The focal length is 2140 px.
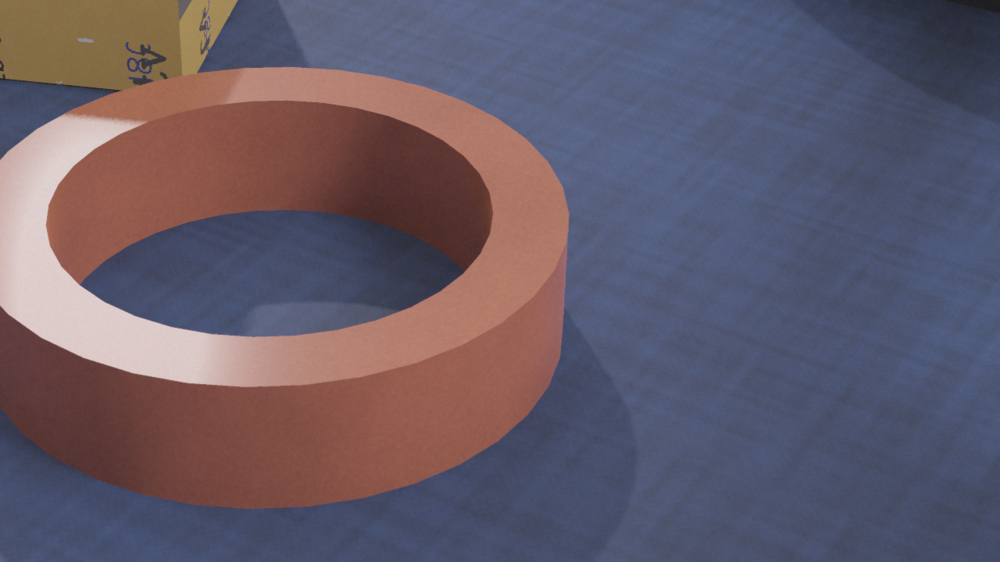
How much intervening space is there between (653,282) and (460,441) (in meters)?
0.065

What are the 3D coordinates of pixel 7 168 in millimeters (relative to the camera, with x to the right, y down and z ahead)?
(-86, -20, 376)

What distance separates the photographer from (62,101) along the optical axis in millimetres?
444

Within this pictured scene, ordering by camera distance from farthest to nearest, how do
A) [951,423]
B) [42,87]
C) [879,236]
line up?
[42,87] > [879,236] > [951,423]

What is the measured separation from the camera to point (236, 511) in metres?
0.338

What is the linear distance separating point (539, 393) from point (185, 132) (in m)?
0.086

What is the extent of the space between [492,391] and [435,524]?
0.025m

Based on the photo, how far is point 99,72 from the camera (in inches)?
17.56

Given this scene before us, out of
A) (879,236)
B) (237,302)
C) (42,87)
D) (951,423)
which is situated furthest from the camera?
(42,87)

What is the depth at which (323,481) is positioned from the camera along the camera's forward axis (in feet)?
1.106

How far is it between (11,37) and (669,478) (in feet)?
0.594

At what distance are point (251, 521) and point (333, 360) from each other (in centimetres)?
2.9

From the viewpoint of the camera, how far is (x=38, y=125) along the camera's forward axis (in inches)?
17.17

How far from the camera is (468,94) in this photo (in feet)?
1.484

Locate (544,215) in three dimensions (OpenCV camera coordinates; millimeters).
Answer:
(8, -11, 368)

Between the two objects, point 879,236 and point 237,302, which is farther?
point 879,236

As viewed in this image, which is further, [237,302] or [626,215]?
[626,215]

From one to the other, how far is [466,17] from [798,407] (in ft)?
0.505

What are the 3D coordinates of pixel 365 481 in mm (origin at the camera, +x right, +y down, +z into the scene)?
(-21, 32, 340)

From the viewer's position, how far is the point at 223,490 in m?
0.337

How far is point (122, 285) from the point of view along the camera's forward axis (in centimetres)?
38.9

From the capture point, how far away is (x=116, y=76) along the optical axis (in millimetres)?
446

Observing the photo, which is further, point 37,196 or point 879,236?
point 879,236
